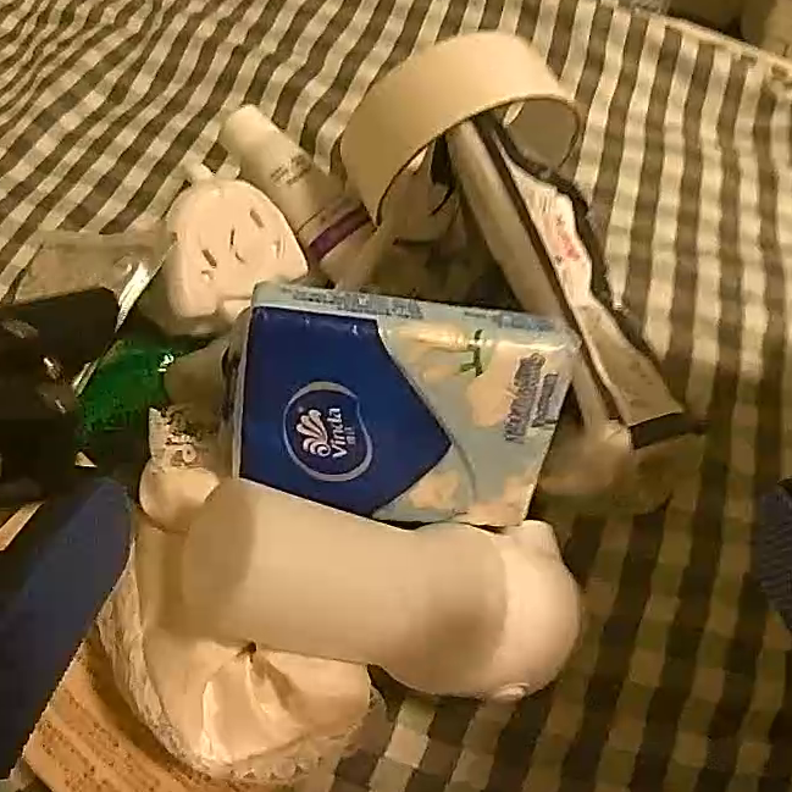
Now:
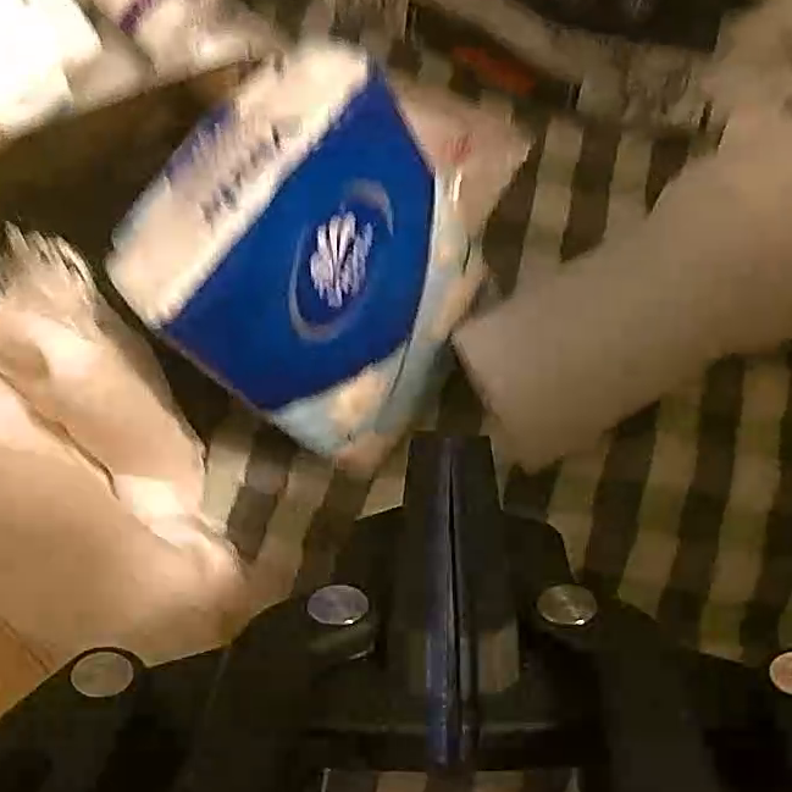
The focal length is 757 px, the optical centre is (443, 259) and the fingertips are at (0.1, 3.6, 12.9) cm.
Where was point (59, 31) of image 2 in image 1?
[280, 250]
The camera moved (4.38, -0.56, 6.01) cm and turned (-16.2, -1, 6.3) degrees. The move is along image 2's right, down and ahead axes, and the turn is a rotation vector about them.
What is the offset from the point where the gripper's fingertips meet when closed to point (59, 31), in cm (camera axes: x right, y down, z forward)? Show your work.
Match in image 1: (280, 250)
Lens distortion: too large to triangulate
Depth by eye: about 16.3 cm
Right of the camera: about -9.5 cm
Down from the camera: about -5.6 cm
Offset = (right, down, depth) - fingertips = (-9.5, -5.6, 16.3) - (0.1, 3.6, 12.9) = (-9.6, -9.2, 3.4) cm
If I closed now, would that point be between the fingertips? no
